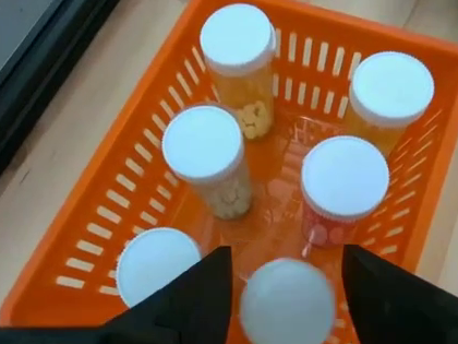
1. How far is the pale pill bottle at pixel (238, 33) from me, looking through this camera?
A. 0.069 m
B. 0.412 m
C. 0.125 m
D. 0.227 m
C
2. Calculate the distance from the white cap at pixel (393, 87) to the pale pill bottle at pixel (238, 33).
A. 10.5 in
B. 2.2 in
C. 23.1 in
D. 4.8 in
B
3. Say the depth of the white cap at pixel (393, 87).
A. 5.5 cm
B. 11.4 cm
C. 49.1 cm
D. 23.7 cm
B
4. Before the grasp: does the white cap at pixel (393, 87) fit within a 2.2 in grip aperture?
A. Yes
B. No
A
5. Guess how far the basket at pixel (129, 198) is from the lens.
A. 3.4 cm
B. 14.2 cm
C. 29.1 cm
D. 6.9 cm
B
